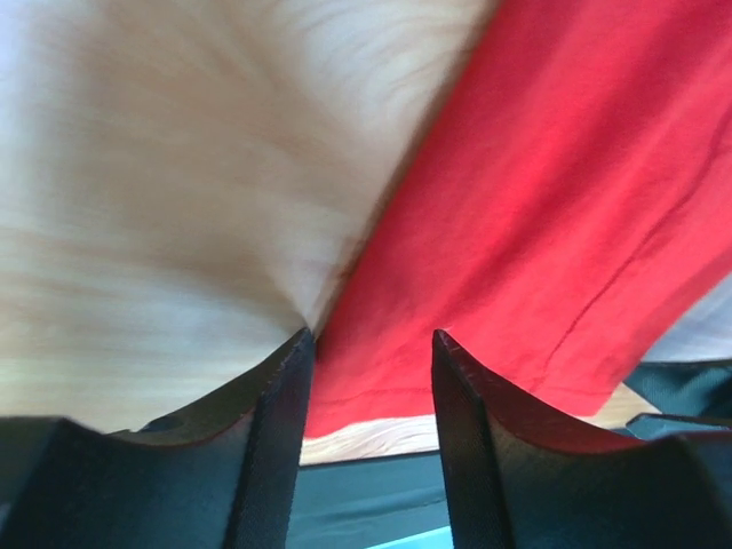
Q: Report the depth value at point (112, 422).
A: Roughly 14.1 cm from the viewpoint.
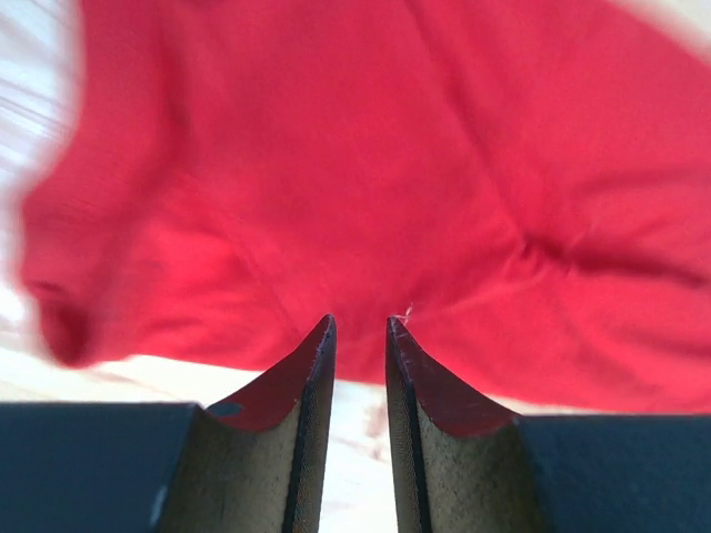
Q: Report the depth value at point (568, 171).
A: Roughly 23.7 cm from the viewpoint.
